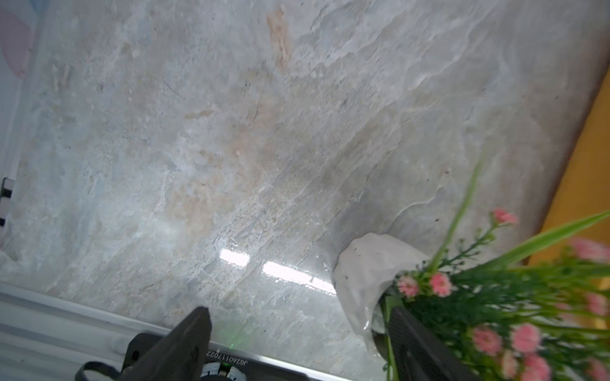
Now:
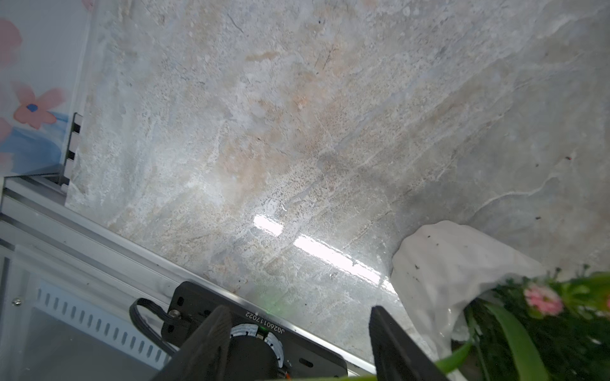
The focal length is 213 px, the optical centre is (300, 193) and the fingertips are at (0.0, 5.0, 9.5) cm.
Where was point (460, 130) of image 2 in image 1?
[368, 159]
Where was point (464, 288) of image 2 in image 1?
[374, 289]
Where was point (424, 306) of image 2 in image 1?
[353, 309]
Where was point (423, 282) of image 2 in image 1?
[351, 289]
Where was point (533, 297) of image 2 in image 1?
[402, 285]
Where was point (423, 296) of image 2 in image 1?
[351, 301]
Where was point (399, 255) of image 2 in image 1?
[337, 268]
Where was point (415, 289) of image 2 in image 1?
[346, 297]
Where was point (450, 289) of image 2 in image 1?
[366, 291]
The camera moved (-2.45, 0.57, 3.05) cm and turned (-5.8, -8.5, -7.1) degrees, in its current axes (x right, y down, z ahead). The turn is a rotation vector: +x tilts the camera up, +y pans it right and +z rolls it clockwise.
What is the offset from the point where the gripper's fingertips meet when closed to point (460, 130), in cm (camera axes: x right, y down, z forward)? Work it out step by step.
Match in image 1: (368, 159)
Lens distortion: small
Corrected for the turn = (368, 159) rotated by (5.8, 8.5, 7.1) degrees = (412, 145)
Parallax in x = 412 - 460 = -48 px
Pixels from centre = 412 - 300 = 112 px
Depth = (focal length · move right - pixels from centre · move ahead) / parallax = (213 · (-2.45) - 112 · 3.05) / (-48) = (-521.85 - 341.6) / (-48) = -863.45 / (-48) = 18.0 cm
Right of the camera ≈ 13.5 cm
Down from the camera ≈ -5.1 cm
Offset = (right, down, depth) - fingertips = (13.5, -5.1, 18.0) - (0.0, 5.0, 9.5) = (13.5, -10.1, 8.5) cm
Is that point where the fingertips would close? no
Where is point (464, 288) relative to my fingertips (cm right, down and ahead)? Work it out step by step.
Match in image 1: (374, 289)
Lens distortion: small
Corrected for the turn = (374, 289) rotated by (5.8, 8.5, 7.1) degrees = (396, 279)
Parallax in x = 396 - 464 = -68 px
Pixels from centre = 396 - 300 = 96 px
Depth = (focal length · move right - pixels from centre · move ahead) / parallax = (213 · (-2.45) - 96 · 3.05) / (-68) = (-521.85 - 292.8) / (-68) = -814.65 / (-68) = 12.0 cm
Right of the camera ≈ 9.2 cm
Down from the camera ≈ 5.0 cm
Offset = (right, down, depth) - fingertips = (9.2, 5.0, 12.0) - (0.0, 5.0, 9.5) = (9.2, 0.0, 2.5) cm
Is that point where the fingertips would close? no
